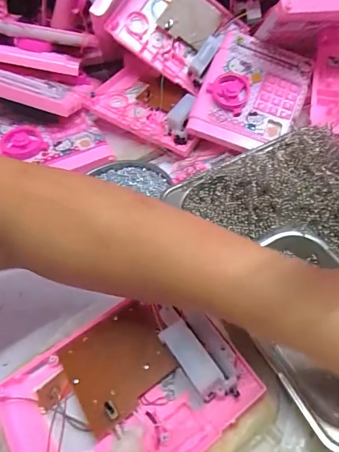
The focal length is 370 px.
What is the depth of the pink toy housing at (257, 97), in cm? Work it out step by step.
Opposite edges: (273, 46), (231, 149)
Actual size ≈ 14.5 cm
Size in pixels = √((273 - 231)² + (149 - 46)²) = 111 px
Distance from the camera = focal length × actual size / size in pixels = 370 × 14.5 / 111 = 48.3 cm
